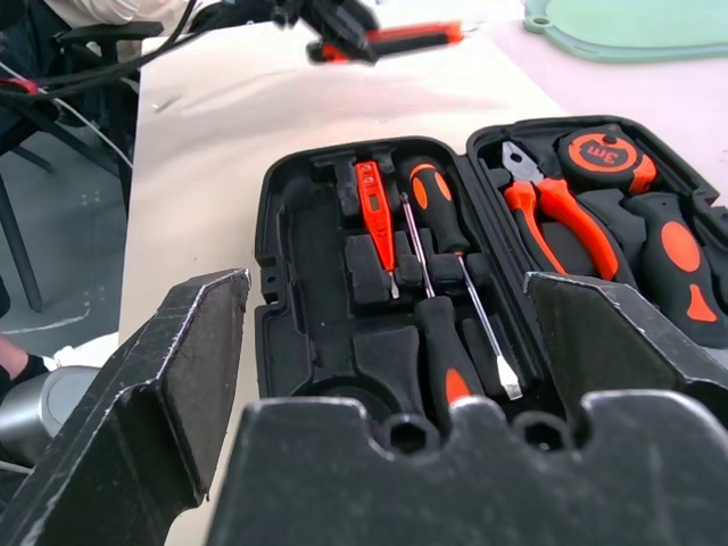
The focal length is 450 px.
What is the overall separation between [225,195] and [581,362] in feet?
1.05

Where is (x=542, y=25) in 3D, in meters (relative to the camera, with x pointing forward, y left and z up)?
(0.524, -0.215, 0.286)

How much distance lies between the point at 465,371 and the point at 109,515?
18.1 cm

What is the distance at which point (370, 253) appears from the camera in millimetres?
274

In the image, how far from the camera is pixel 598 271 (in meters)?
0.26

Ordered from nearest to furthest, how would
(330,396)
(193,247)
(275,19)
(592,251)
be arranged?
(330,396), (592,251), (193,247), (275,19)

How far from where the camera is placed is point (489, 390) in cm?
22.1

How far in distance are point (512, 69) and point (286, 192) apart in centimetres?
29.8

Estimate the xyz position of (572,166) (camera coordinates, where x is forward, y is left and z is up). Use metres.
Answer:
(0.311, -0.148, 0.072)

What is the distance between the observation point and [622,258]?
10.07 inches

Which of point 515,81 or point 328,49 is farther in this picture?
point 515,81

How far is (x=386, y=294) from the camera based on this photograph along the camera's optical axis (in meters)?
0.26

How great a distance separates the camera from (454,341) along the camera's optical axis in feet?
0.75

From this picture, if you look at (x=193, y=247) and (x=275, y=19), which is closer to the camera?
(x=193, y=247)

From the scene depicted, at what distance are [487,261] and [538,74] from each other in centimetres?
29.6

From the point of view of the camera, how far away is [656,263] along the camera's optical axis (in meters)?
0.25

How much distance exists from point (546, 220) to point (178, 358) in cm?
27.6

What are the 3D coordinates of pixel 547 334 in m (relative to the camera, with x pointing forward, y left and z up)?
(0.093, -0.039, -0.013)

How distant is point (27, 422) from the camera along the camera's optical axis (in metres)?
0.35

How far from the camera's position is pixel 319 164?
336 mm

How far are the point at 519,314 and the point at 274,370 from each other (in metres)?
0.13

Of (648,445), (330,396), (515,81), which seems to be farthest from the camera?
(515,81)

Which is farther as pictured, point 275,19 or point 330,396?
point 275,19
